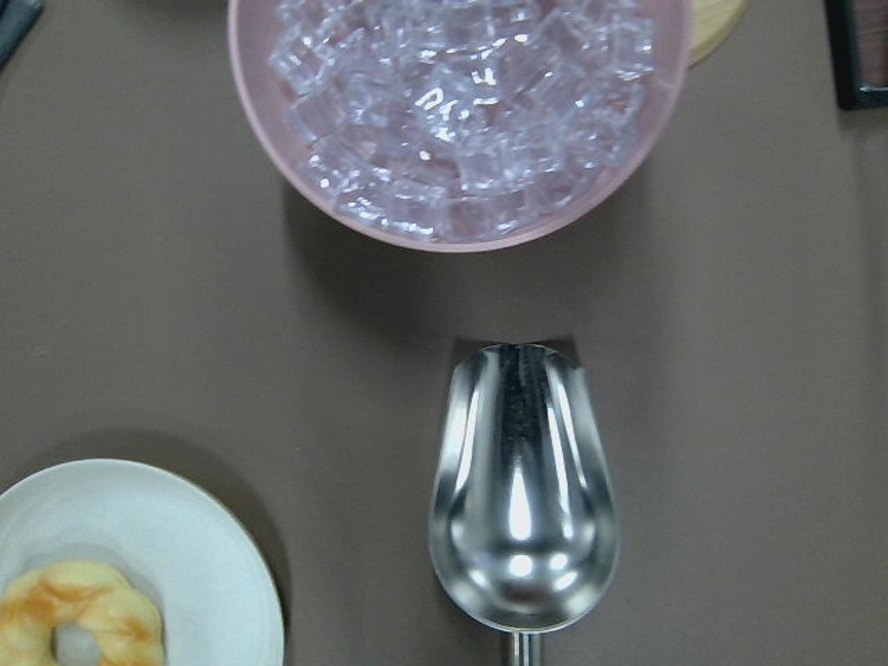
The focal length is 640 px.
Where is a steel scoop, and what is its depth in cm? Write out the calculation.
Position in the image: (522, 487)
Edges: (432, 504), (615, 504)
Apparent size = 615 - 432 = 183 px
Actual size ~ 9.7 cm
Depth = focal length * actual size / apparent size = 640 * 9.7 / 183 = 33.9 cm
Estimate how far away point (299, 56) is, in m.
0.308
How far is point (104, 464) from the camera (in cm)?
36.8
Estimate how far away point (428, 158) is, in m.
0.301
